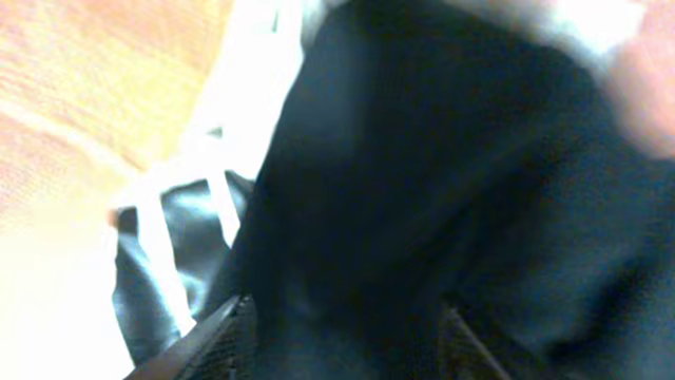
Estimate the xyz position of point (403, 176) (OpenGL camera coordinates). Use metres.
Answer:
(0.042, 0.009, -0.227)

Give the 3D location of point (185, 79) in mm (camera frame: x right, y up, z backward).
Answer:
(-109, 78, -239)

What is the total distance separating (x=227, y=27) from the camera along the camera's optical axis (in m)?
0.241

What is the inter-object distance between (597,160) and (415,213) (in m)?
0.135

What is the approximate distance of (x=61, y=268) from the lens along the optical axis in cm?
23.2

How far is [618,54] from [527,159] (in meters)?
0.111

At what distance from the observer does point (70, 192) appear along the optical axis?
23.4cm

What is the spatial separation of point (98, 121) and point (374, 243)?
208 millimetres

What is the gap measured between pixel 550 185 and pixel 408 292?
0.120 metres

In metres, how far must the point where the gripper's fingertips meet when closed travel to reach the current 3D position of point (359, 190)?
0.134

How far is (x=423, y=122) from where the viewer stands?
23.1 cm

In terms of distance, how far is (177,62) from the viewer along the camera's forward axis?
0.240 metres

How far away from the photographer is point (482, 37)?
237mm

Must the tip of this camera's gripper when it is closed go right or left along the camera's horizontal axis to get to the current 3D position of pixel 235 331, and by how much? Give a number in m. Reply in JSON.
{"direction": "left", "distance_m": 0.023}

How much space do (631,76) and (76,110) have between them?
0.399 meters

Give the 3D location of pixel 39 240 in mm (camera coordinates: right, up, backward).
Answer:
(-206, -34, -232)

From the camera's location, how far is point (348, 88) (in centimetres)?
23.2

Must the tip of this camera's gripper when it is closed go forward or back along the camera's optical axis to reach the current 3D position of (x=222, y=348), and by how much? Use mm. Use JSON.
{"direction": "back", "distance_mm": 24}

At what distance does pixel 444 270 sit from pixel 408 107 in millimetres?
111

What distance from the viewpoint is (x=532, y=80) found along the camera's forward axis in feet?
0.779

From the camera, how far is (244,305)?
86 mm

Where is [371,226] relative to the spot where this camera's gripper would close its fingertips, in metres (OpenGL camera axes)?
(0.021, 0.011, -0.126)
